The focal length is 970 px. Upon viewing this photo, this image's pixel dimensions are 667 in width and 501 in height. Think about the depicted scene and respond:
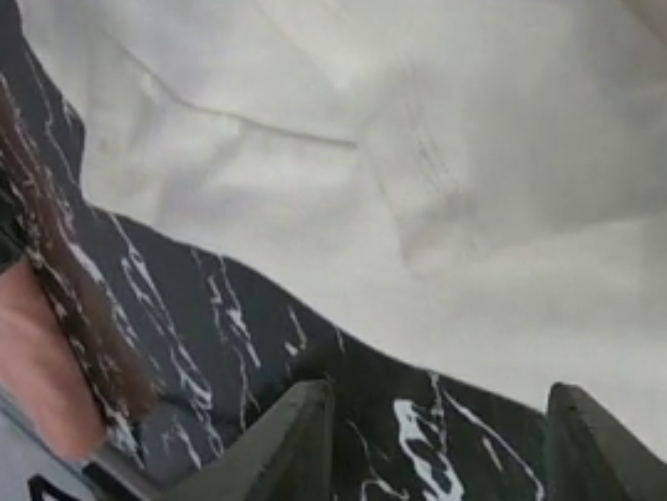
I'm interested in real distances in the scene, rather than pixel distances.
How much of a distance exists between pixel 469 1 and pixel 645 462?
8.0 cm

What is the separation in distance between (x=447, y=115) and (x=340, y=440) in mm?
200

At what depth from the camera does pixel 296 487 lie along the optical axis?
0.108 metres

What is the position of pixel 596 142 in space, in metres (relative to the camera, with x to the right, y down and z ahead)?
(0.038, -0.015, 0.136)

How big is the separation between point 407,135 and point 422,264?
0.082 ft

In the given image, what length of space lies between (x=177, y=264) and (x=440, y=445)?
0.132 metres

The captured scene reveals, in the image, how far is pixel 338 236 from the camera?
215mm

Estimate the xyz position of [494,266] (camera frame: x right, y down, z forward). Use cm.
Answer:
(3.1, 0.3, 18.3)

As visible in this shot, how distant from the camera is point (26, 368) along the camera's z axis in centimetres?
55.9

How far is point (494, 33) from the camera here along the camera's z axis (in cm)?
14.9

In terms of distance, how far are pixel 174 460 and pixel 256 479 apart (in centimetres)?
44.2

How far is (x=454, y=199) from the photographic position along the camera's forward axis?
17.5 centimetres

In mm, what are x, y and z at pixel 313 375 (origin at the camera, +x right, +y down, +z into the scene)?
(-6, 43, 333)

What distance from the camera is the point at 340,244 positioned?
216 mm

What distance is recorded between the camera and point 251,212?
0.241 m

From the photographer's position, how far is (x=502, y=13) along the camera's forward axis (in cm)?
14.6

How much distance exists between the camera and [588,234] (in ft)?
0.537

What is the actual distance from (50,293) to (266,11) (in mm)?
378
